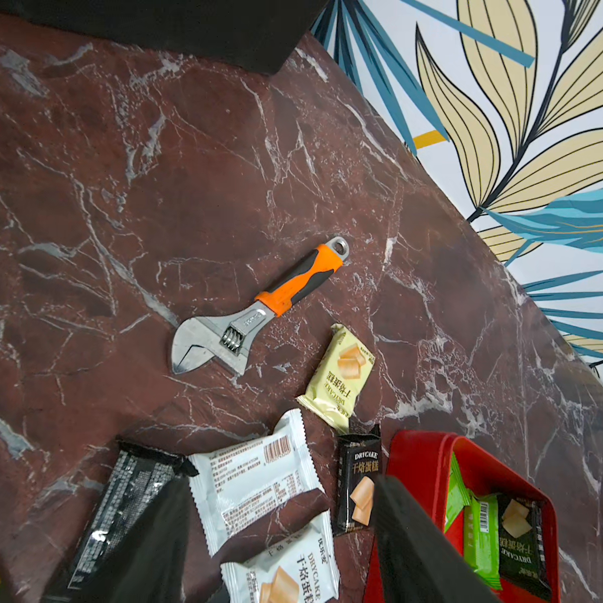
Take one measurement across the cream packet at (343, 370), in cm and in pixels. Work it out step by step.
Physical span ≈ 7.2 cm
Opposite edges: (321, 417), (358, 340)
Span in the image = sqrt((358 - 321)^2 + (417 - 340)^2) = 85 px
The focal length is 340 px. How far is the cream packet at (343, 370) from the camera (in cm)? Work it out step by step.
Depth = focal length * physical span / span in the image = 340 * 7.2 / 85 = 28.8 cm
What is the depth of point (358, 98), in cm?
42.4
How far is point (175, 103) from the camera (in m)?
0.279
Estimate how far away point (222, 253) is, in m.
0.272
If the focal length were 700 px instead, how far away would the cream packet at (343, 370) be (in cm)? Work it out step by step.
Depth = focal length * physical span / span in the image = 700 * 7.2 / 85 = 59.3 cm
